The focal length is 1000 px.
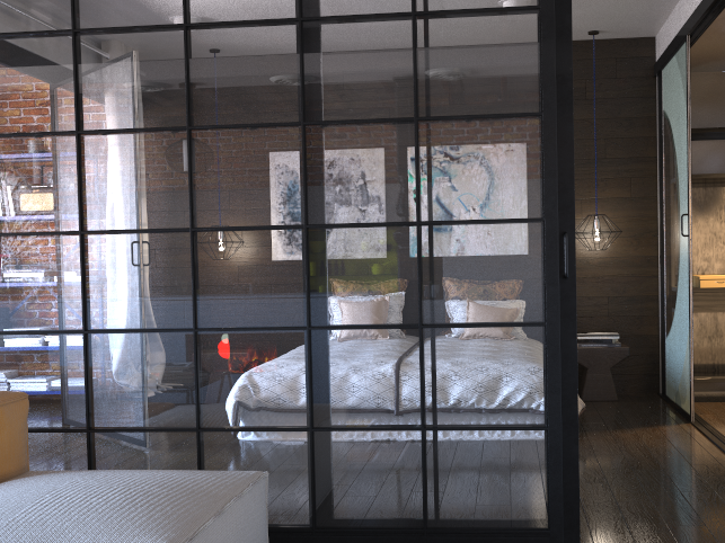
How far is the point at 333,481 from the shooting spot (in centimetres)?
369

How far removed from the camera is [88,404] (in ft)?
12.5

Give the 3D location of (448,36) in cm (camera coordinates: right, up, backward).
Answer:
(31, 84, -361)

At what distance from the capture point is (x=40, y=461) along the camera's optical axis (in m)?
3.85

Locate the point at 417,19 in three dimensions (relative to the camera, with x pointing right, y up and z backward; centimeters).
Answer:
(20, 91, -363)

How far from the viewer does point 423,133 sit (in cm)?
363

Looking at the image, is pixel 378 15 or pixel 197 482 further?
pixel 378 15

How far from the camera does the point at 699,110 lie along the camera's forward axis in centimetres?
755

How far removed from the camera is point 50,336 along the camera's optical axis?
3.84 metres

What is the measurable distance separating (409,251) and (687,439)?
2806 mm

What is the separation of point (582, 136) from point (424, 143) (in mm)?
4342

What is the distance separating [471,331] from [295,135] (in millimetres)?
964

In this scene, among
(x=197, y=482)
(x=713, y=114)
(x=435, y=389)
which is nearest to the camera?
(x=197, y=482)

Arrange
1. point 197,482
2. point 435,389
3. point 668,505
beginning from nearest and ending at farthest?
point 197,482
point 435,389
point 668,505

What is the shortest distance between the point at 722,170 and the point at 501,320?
4.62 meters

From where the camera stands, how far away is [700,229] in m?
7.54

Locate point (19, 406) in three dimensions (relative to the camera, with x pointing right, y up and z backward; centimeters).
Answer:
(-118, -46, -347)

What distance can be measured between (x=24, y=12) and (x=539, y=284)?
7.14 ft

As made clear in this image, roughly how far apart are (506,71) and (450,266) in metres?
0.72

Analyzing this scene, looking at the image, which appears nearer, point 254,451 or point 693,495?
point 254,451

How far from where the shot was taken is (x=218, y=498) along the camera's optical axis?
298 cm

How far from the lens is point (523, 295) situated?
358 cm
